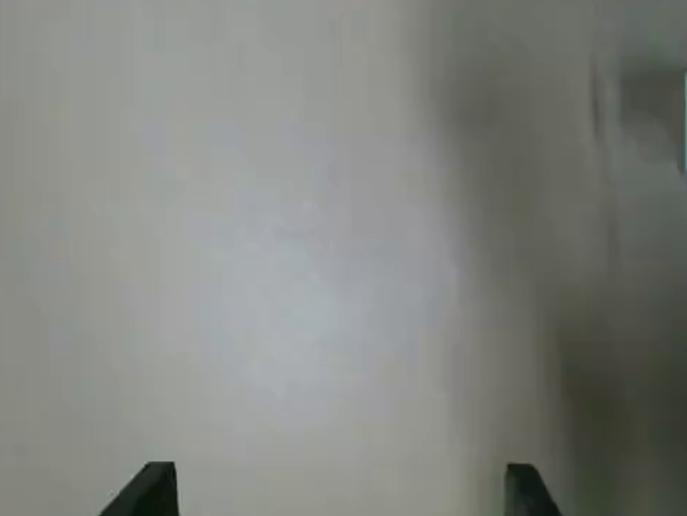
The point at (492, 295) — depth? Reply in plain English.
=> About 24.3 in from the camera.
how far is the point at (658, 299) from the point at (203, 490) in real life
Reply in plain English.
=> ~23.3 in
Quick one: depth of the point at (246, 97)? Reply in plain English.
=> Estimated at 23.0 in.
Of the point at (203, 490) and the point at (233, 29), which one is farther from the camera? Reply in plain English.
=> The point at (203, 490), I'd say.
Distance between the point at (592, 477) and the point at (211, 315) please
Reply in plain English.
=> Roughly 19.8 in.
